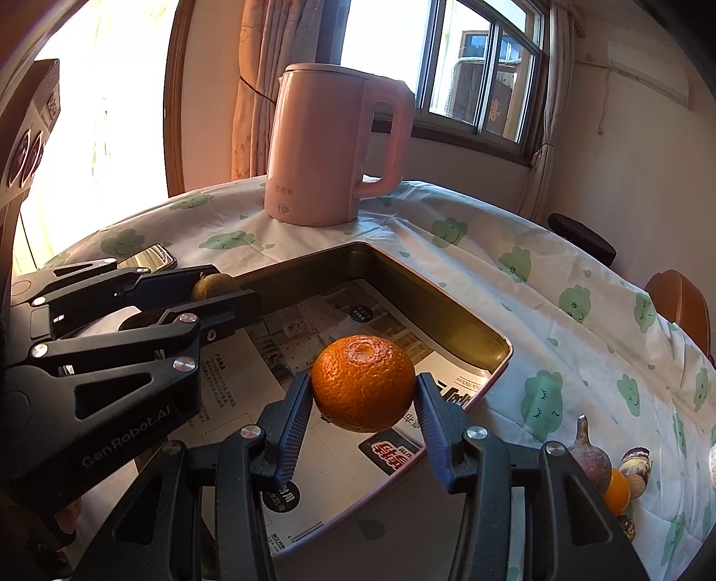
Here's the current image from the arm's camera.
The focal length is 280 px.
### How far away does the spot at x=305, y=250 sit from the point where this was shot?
Looks like 286 mm.

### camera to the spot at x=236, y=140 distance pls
It's roughly 725 mm from the lens.

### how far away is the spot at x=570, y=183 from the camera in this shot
Roughly 1632 mm from the viewpoint.

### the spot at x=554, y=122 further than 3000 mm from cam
No

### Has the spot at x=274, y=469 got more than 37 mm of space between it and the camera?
Yes

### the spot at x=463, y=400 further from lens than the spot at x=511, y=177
No

